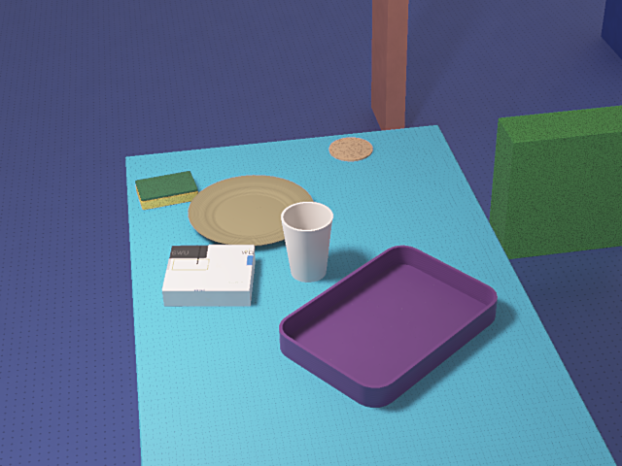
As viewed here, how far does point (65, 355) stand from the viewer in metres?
2.895

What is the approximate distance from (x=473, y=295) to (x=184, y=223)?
1.779ft

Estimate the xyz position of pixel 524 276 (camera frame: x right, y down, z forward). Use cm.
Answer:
(60.8, 12.3, 313.1)

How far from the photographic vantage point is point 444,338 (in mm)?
1697

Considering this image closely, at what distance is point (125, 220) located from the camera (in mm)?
3403

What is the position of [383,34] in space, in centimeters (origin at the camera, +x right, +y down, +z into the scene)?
(23.7, -65.2, 360.3)

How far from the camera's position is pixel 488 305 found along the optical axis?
5.587ft

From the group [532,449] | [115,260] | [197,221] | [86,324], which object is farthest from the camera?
[115,260]

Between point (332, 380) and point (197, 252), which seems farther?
point (197, 252)

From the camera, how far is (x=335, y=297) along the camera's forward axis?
1.764 meters

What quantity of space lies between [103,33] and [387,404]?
3.273 m

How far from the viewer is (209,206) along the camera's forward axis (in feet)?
6.560

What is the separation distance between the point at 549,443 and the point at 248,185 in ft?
2.597

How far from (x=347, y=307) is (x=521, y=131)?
1401mm

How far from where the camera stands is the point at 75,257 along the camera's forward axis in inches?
127.99

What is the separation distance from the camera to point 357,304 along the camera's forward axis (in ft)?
5.805

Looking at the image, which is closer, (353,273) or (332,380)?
(332,380)
